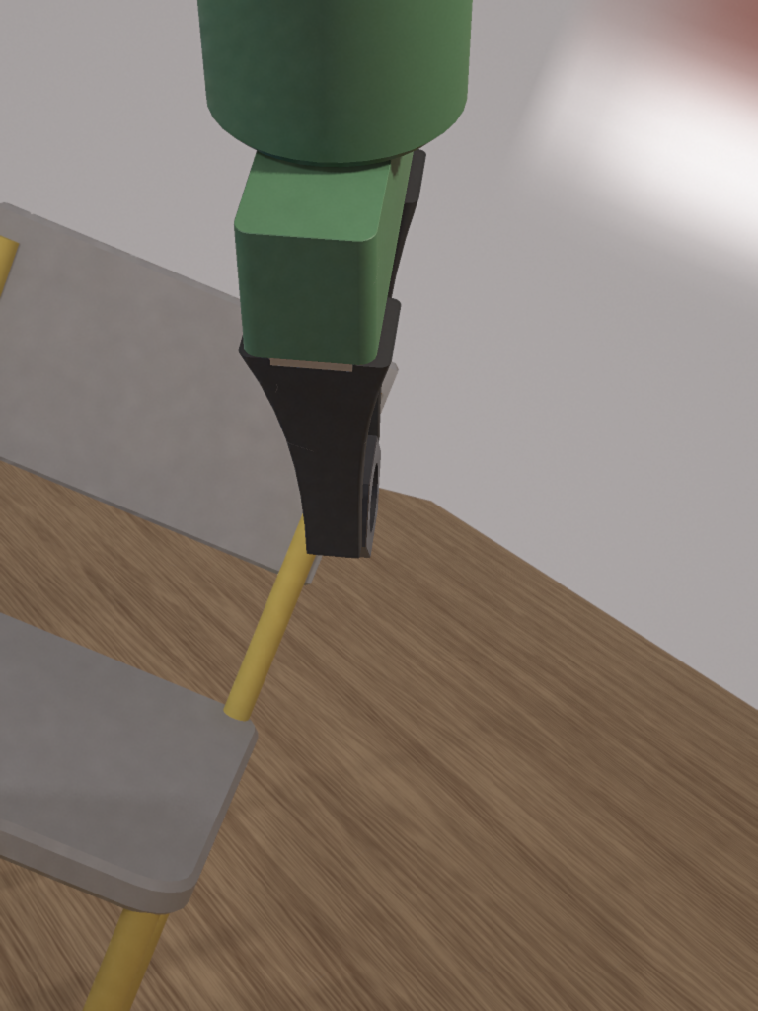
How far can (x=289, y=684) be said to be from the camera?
3.050m

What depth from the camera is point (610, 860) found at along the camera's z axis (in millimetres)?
2808

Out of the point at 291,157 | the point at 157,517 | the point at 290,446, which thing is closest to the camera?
the point at 291,157

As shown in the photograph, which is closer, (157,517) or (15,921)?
(157,517)

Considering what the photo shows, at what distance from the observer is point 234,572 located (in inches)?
146.51

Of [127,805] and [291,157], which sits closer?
[291,157]

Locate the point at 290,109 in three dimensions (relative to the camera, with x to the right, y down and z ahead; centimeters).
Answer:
(-1.8, -8.0, 28.9)

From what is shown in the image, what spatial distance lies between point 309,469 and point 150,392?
1.060m

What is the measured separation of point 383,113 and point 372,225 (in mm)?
24

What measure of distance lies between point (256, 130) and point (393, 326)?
55mm

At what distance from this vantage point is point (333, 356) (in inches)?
11.99

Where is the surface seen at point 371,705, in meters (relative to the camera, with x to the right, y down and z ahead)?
(-0.016, 0.440, 3.133)

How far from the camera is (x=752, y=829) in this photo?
3.368 m

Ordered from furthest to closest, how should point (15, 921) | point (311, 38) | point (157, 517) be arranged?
point (15, 921) → point (157, 517) → point (311, 38)

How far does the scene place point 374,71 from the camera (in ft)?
0.927

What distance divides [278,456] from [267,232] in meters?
1.118

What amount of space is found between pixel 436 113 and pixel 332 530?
0.410ft

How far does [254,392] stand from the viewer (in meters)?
1.390

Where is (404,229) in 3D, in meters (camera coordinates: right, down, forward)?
(0.006, -0.071, 0.364)

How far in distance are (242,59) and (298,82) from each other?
0.51 inches

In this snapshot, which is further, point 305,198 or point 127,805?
point 127,805

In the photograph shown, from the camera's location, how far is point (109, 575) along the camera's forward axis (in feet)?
10.756

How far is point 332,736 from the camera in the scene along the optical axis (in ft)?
9.369
